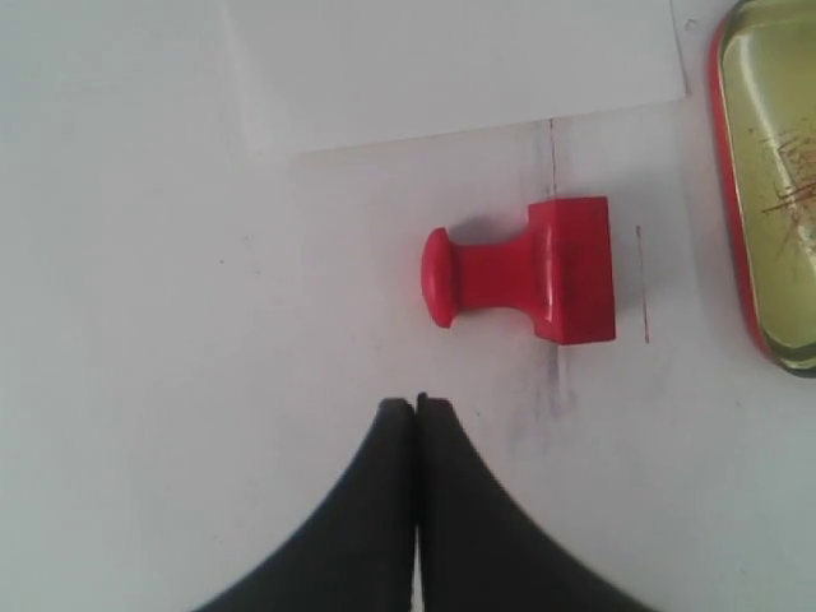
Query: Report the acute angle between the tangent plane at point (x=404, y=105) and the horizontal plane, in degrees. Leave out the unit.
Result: 1
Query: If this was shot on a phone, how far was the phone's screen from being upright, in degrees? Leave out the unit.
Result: 73
